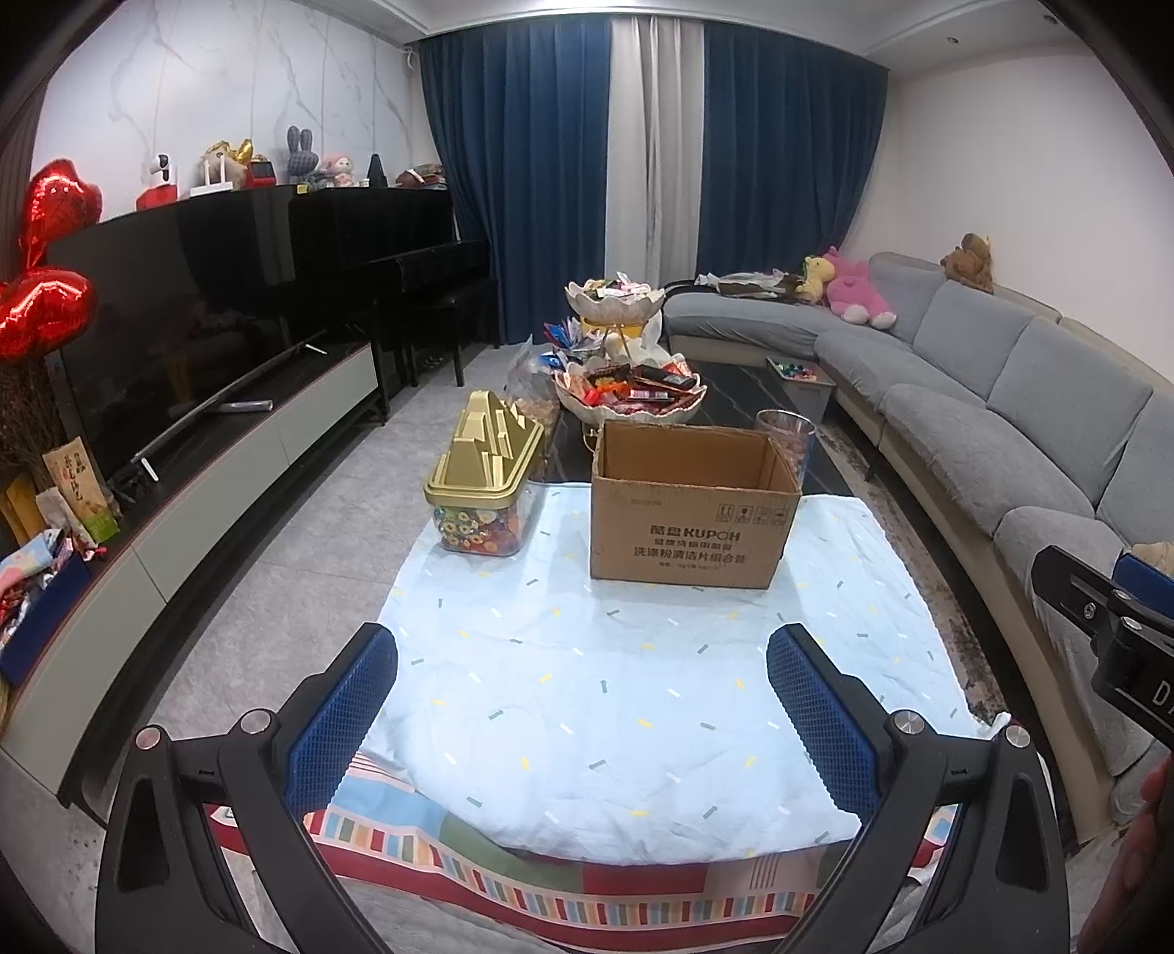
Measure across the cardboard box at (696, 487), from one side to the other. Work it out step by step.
Physical size ~ 20.6 cm
Edges: (690, 584), (700, 427)
Size in pixels = sqrt((700 - 690)**2 + (584 - 427)**2) = 157 px
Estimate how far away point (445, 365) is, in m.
2.518
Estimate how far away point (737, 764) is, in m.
0.352
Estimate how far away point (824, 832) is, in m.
0.278
